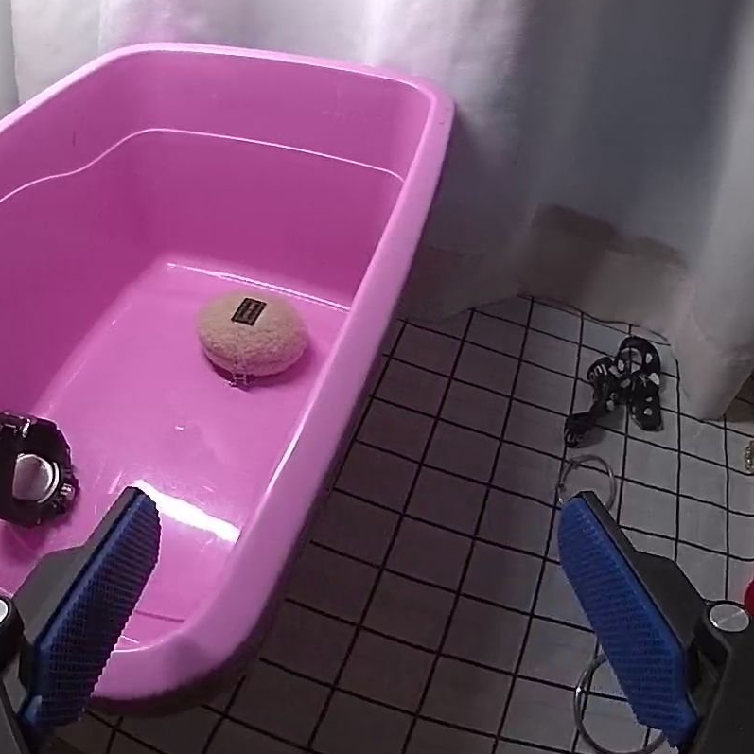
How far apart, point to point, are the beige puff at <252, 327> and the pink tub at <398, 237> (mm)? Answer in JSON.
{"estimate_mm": 178}
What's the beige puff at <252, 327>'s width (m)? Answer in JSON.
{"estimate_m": 0.07}
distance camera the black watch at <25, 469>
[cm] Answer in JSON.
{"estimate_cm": 29}
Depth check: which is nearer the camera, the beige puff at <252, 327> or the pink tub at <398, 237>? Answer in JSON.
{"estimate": "pink tub"}
